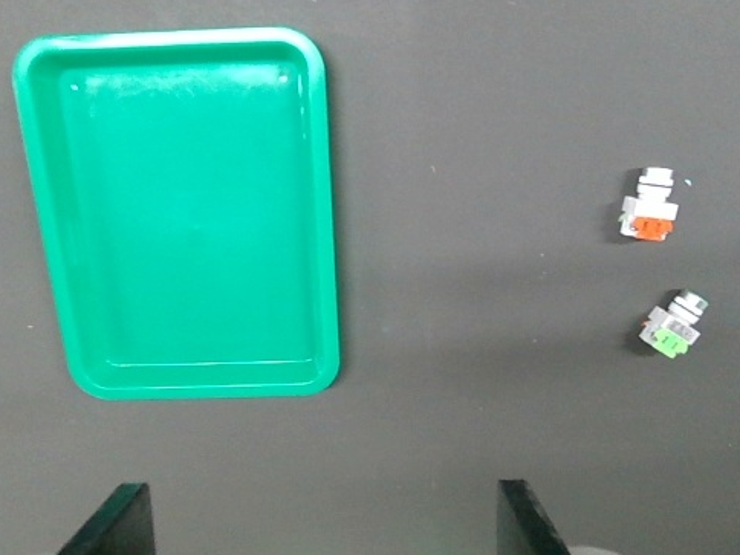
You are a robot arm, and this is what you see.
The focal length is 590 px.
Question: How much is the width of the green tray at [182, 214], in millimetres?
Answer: roughly 266mm

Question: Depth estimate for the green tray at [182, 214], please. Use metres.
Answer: Roughly 0.553m.

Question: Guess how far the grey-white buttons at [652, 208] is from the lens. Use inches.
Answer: About 20.5in from the camera.

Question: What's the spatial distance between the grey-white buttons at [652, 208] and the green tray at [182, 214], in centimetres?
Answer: 42.5cm

